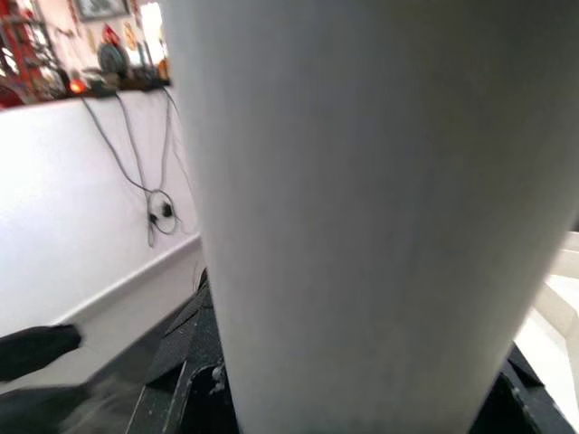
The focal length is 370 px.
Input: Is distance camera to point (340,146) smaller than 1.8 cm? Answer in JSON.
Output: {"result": false}
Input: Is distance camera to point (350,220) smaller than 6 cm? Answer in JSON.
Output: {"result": true}
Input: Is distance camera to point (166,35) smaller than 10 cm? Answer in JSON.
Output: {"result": true}
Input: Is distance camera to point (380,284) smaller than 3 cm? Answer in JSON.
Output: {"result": false}
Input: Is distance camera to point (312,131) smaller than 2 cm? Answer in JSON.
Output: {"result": false}
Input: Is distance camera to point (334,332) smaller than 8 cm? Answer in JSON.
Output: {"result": true}
